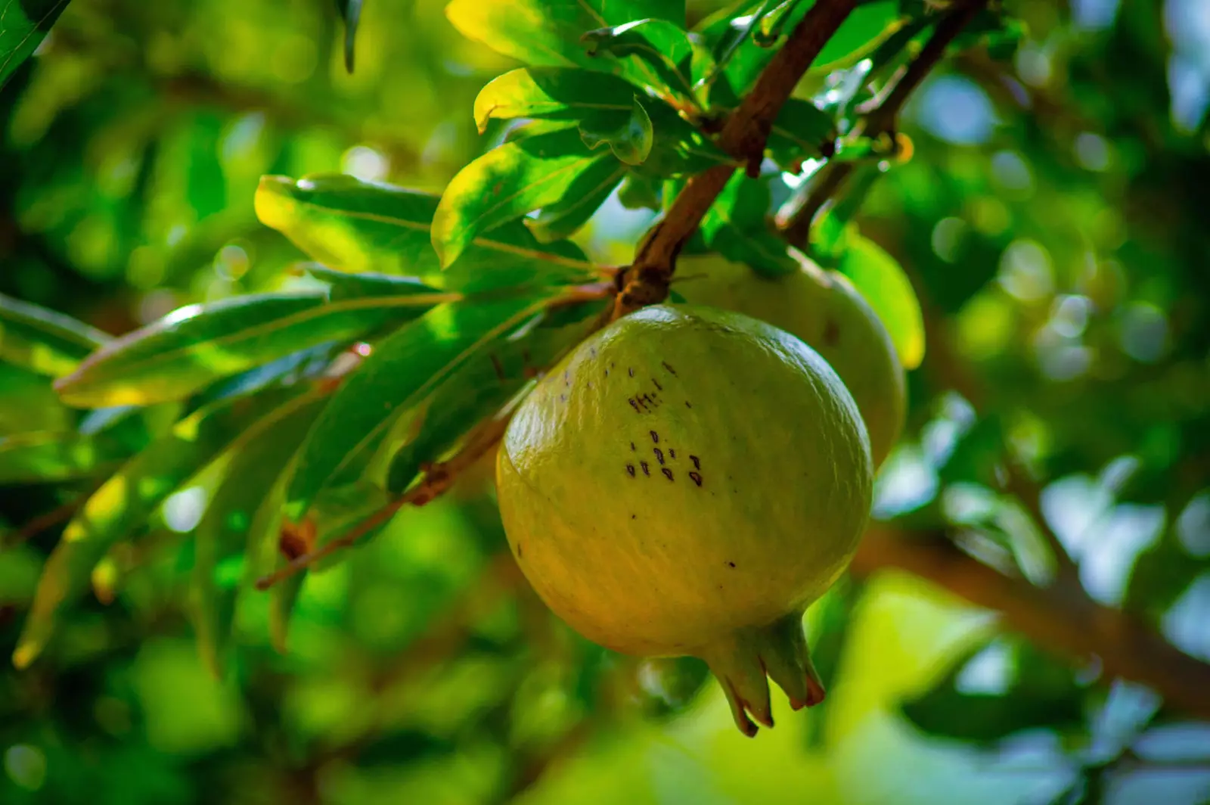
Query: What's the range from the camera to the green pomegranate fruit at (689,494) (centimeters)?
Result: 28.2 centimeters.
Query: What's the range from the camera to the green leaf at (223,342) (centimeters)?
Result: 35.8 centimeters.
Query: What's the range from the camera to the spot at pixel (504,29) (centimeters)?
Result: 31.5 centimeters.
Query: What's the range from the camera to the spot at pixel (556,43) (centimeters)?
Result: 31.9 centimeters.
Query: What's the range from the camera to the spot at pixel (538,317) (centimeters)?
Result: 35.4 centimeters.
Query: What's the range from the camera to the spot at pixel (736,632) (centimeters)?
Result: 29.8 centimeters.
